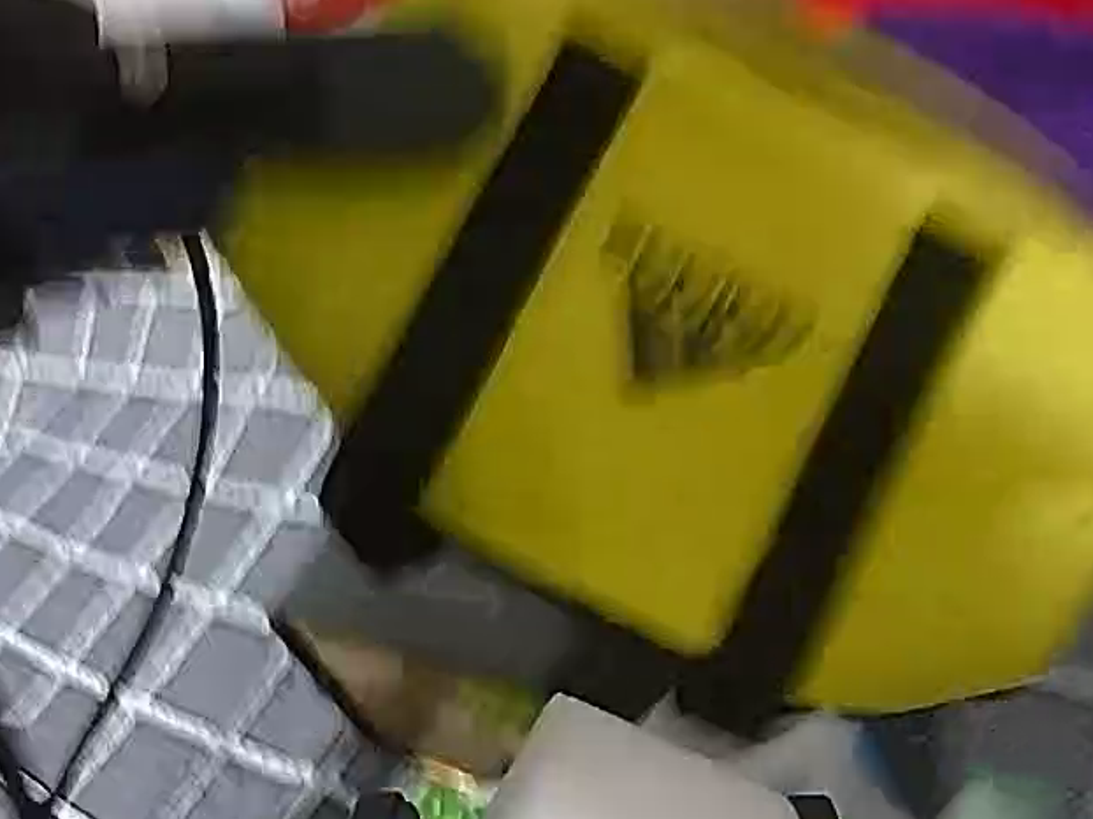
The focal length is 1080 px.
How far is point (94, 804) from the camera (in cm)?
26.9
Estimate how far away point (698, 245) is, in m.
0.116
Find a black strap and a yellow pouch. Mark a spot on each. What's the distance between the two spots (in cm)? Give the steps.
Black strap: at (380, 468), depth ≈ 11.6 cm
Yellow pouch: at (723, 348), depth ≈ 11.8 cm
Difference across the image ≈ 4.0 cm
Depth difference = 11.8 − 11.6 = 0.2 cm
Straight-line distance = √(difference across the image² + depth difference²) = √(4.0² + 0.2²) = 4.0 cm
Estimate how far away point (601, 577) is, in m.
0.120
